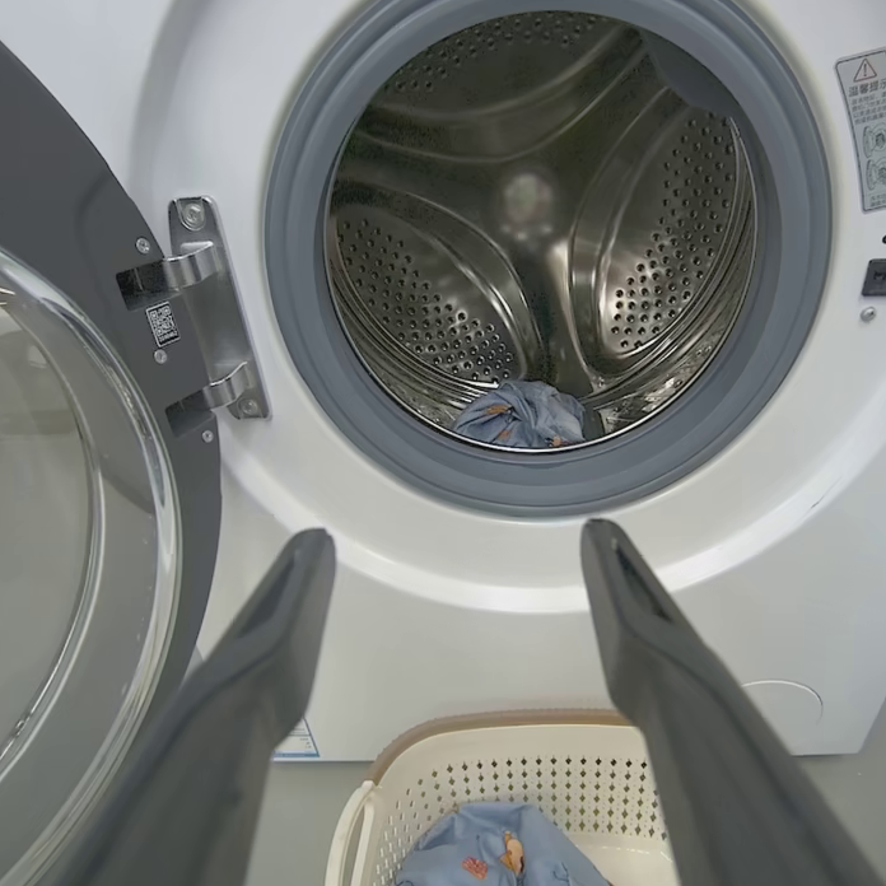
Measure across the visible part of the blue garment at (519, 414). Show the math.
Physical size: about 10.7 cm
Edges: (461, 414), (583, 414)
Size in pixels = 583 - 461 = 122 px
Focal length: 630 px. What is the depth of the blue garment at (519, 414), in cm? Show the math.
Distance = focal length * physical size / size in pixels = 630 * 10.7 / 122 = 55.3 cm
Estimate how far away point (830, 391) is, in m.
0.374
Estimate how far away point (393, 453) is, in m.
0.407
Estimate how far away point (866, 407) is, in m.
0.374
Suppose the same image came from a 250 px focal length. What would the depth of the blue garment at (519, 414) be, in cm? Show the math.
Distance = focal length * physical size / size in pixels = 250 * 10.7 / 122 = 21.9 cm
